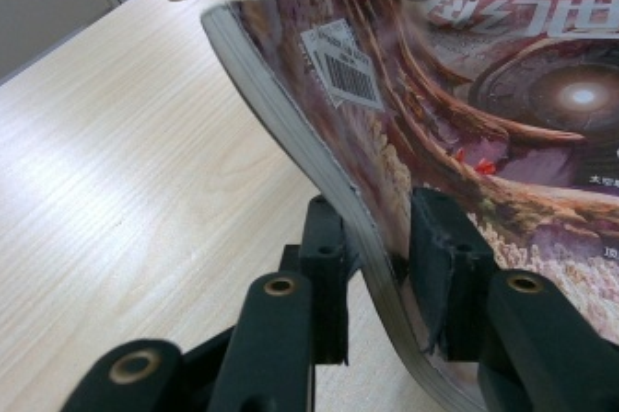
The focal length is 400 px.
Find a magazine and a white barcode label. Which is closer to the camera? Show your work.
Magazine: at (535, 100), depth ≈ 19.5 cm
White barcode label: at (341, 63), depth ≈ 12.4 cm
Depths: 12.4 < 19.5
Answer: white barcode label
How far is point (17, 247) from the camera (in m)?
0.24
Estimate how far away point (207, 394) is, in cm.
6.3
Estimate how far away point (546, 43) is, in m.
0.22
